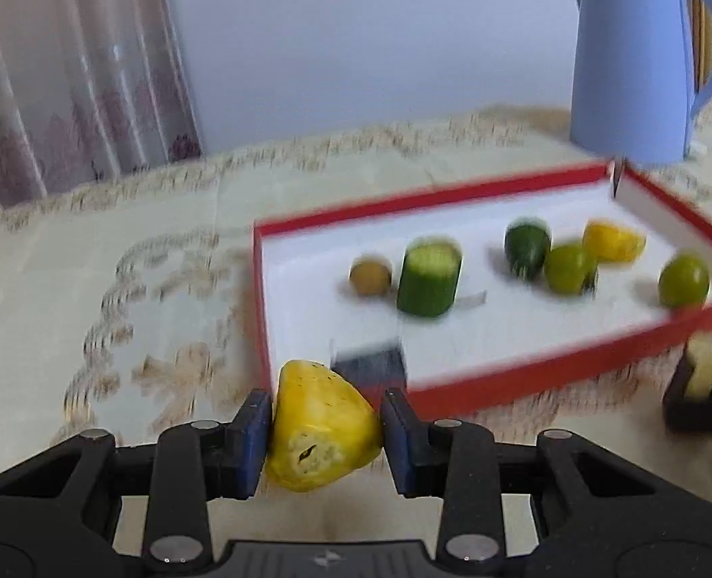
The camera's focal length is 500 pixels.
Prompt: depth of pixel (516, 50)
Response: 1090 mm

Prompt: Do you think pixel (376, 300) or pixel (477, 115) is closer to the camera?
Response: pixel (376, 300)

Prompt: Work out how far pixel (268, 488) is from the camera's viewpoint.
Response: 208 mm

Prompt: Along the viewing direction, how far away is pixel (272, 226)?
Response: 357 mm

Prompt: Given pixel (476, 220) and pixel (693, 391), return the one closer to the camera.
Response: pixel (693, 391)

